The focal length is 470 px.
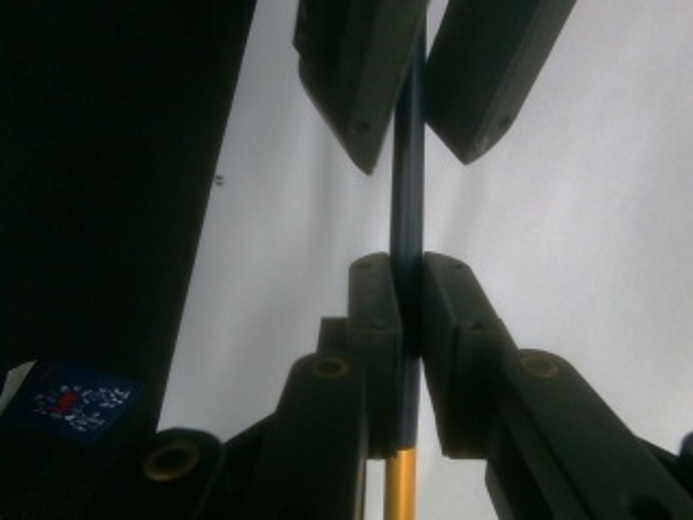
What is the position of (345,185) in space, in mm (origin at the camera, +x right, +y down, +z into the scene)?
(0, -23, 147)

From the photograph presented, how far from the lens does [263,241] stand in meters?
0.148

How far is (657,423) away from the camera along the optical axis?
16.0 centimetres

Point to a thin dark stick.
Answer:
(406,163)

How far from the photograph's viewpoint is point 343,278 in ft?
0.494

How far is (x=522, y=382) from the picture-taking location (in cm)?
6.1

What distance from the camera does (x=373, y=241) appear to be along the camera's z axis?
0.491 feet

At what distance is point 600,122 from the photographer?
0.479ft

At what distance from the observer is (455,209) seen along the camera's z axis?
14.8 cm

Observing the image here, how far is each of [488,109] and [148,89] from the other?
0.101 metres

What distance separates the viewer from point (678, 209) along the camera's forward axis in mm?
150

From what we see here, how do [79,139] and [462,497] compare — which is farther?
[462,497]

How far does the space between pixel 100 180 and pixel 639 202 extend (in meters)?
0.170

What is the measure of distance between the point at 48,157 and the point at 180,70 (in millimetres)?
47

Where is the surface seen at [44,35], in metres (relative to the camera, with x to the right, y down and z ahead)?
(-0.087, -0.065, 0.138)

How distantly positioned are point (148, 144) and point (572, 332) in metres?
0.148
